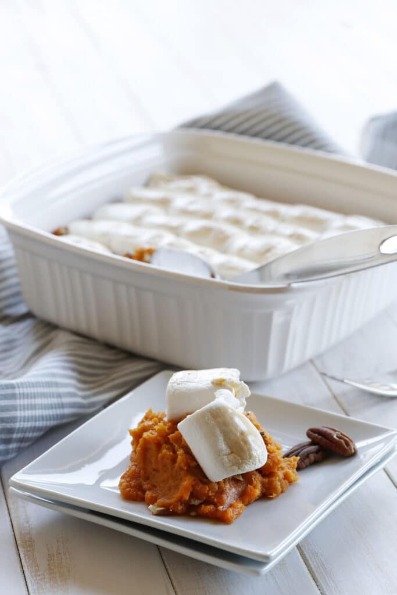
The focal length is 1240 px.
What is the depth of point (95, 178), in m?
0.931
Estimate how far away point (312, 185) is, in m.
0.923
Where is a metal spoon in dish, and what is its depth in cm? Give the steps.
Location: (182, 262)
Endpoints: (152, 254), (218, 275)
Apparent span = √((218 − 152)² + (275 − 254)²) = 69 px
True span ≈ 4.5 cm
Distance = focal length × true span ÷ apparent span = 1240 × 4.5 ÷ 69 = 80.9 cm
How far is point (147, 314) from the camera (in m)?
0.769
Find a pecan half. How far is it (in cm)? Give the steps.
Location: (332, 440)
Endpoints: (307, 429), (356, 450)
Apparent span = √((356 − 307)² + (450 − 429)²) = 53 px
True span ≈ 2.8 cm
Distance = focal length × true span ÷ apparent span = 1240 × 2.8 ÷ 53 = 65.5 cm
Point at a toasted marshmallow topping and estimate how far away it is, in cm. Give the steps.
Location: (209, 223)
Endpoints: (74, 221), (378, 223)
Apparent span = √((378 − 74)² + (223 − 221)²) = 304 px
True span ≈ 21.5 cm
Distance = focal length × true span ÷ apparent span = 1240 × 21.5 ÷ 304 = 87.7 cm
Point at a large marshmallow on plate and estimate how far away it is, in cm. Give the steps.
Location: (223, 440)
Endpoints: (195, 412), (254, 469)
Apparent span = √((254 − 195)² + (469 − 412)²) = 82 px
True span ≈ 4.1 cm
Distance = focal length × true span ÷ apparent span = 1240 × 4.1 ÷ 82 = 62.0 cm
